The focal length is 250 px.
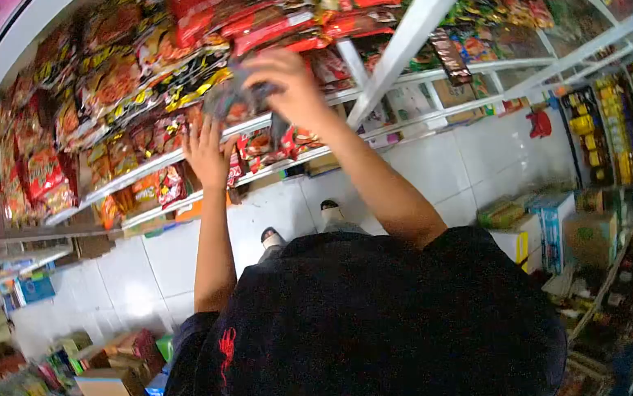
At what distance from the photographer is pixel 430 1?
0.542 feet

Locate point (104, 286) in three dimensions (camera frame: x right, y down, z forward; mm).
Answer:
(-1389, 607, 1137)

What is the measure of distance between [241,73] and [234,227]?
1.09 m

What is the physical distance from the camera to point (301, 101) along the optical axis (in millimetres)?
287

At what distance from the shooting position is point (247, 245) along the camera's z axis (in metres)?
1.26

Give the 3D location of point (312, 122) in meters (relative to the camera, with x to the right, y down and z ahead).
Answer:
(-0.005, -0.093, 0.300)

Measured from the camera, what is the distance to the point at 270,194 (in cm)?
124.8

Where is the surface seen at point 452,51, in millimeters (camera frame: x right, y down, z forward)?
(307, -318, 428)

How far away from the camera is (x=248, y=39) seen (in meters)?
0.32

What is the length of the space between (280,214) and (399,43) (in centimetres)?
108.0

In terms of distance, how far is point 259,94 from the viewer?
0.28m

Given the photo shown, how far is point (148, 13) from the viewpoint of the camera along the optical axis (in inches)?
10.43

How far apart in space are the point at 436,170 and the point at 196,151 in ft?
4.63

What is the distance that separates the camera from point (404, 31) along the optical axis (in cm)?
22.7

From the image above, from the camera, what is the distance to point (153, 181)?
70.0 cm

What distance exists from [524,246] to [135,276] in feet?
6.95
